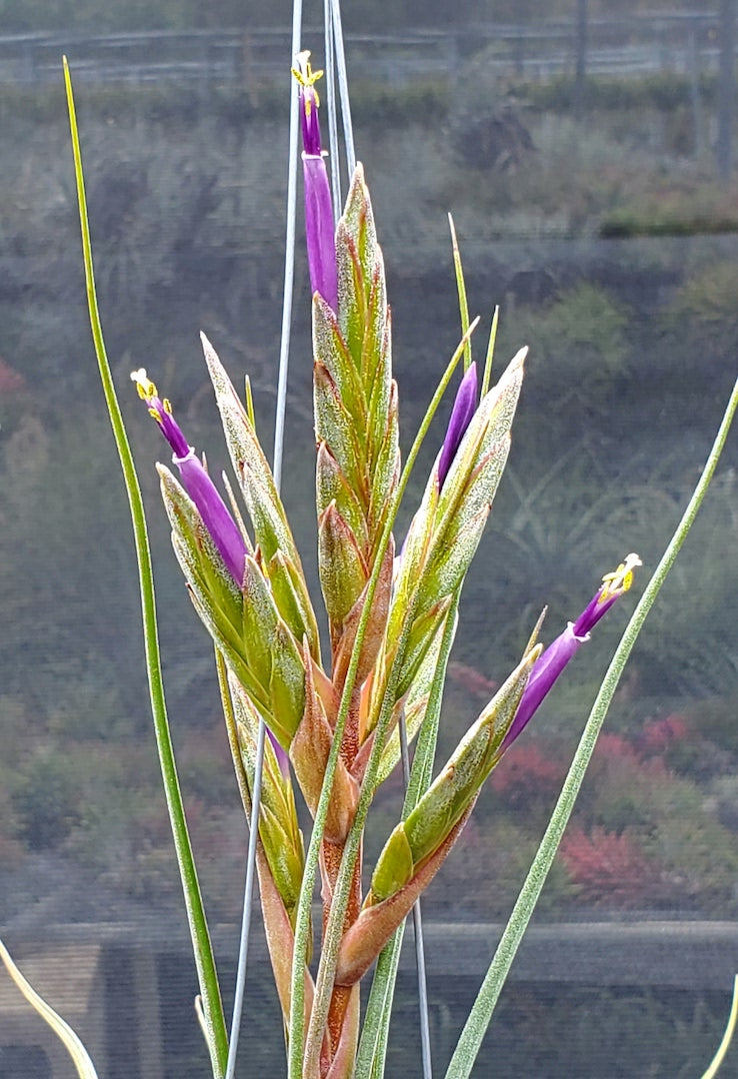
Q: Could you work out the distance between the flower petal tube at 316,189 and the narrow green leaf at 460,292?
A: 1.4 inches
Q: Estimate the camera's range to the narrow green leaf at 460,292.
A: 9.9 inches
